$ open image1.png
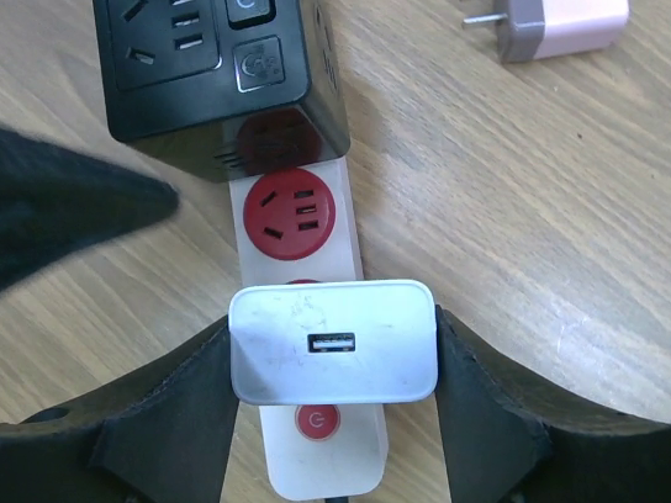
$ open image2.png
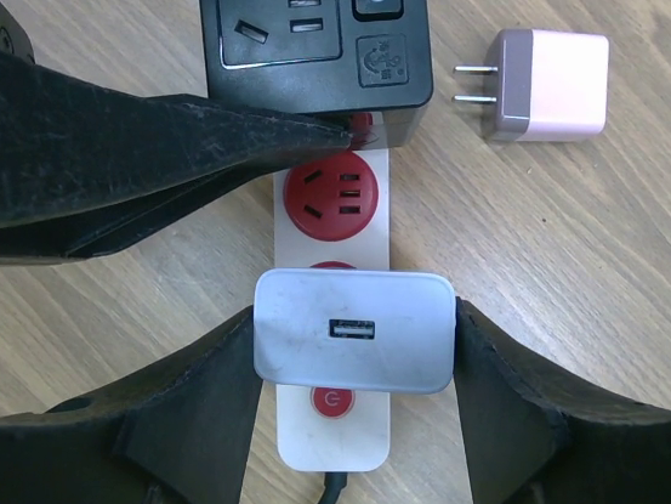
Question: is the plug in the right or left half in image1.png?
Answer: right

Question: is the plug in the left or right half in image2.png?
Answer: right

